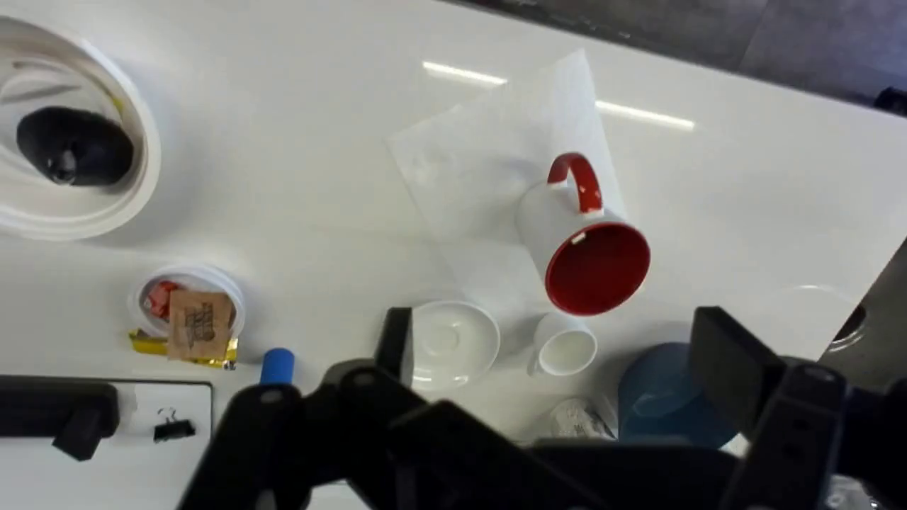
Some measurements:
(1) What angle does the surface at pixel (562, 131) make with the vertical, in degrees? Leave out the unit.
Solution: 90
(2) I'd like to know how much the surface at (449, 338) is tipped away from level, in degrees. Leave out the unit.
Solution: 1
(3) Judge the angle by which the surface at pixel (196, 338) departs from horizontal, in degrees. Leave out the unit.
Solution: 27
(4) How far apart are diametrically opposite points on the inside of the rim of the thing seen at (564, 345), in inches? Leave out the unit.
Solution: 2.3
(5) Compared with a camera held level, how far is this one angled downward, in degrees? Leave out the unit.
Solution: 58
